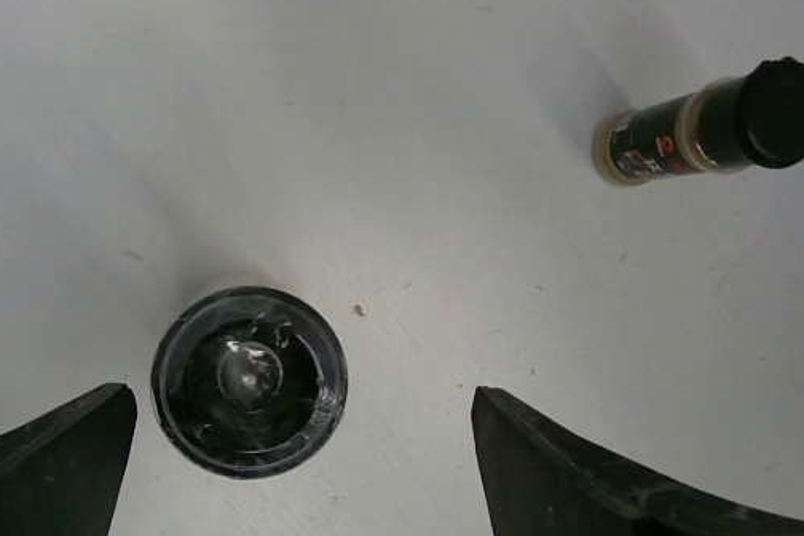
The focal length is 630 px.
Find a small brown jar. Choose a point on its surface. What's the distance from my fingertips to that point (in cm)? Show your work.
Where the fingertips would meet: pixel (300, 398), depth ≈ 14.9 cm
Small brown jar: pixel (710, 122), depth ≈ 25.4 cm
Forward = object depth - fingertip depth = 25.4 - 14.9 = 10.5 cm
Right of the fingertips ≈ 16.4 cm
Down from the fingertips ≈ -10.1 cm
Straight-line distance = √(forward² + right² + down²) = √(10.5² + 16.4² + (-10.1)²) = 21.9 cm
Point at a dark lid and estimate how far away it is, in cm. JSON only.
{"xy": [251, 382], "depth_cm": 19.8}
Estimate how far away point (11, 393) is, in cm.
31.5
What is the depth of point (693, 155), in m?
0.27
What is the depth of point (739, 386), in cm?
37.2
